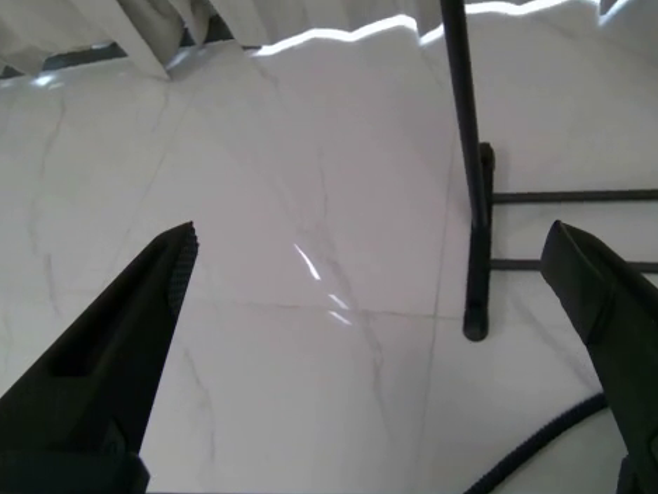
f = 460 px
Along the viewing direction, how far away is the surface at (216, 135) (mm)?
Looks like 1255 millimetres.
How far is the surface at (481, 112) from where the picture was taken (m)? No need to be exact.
Its depth is about 1.00 metres.
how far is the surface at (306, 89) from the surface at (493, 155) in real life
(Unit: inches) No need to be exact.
Estimated: 22 inches.
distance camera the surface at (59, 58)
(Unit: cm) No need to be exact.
That's 169 centimetres.
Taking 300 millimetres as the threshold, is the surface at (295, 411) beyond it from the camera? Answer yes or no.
yes
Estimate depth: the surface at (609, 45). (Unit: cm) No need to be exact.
The camera is 99 centimetres from the surface at (609, 45).
